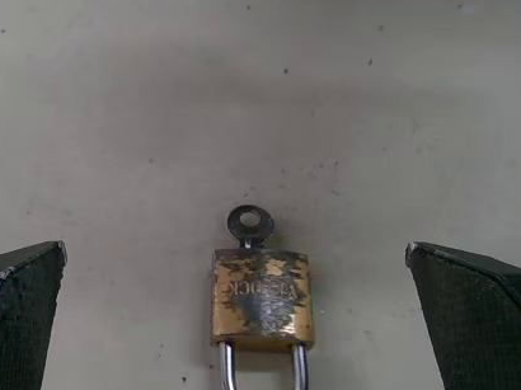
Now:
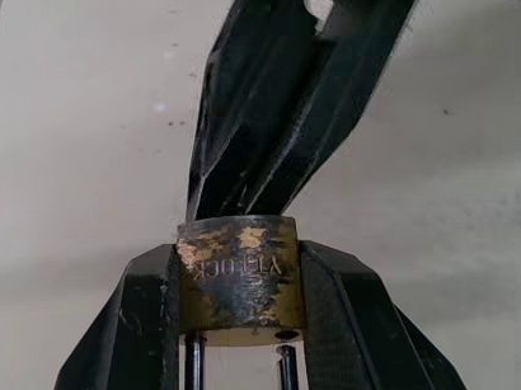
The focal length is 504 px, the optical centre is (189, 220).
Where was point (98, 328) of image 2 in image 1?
on the gripper
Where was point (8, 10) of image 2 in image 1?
out of view
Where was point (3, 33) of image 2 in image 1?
out of view
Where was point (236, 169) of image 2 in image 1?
moved
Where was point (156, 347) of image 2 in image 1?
on the gripper
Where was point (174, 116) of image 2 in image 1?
out of view
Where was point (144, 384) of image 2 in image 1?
on the gripper
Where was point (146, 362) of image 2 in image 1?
on the gripper
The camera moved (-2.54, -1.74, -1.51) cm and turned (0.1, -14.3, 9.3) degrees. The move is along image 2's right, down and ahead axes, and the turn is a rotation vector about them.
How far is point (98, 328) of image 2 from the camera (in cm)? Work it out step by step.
In image 1: it moves with the camera, so can't triangulate
Depth ≈ 7.2 cm
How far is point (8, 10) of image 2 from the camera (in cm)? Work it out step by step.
In image 1: out of view, so can't triangulate
Depth ≈ 27.3 cm
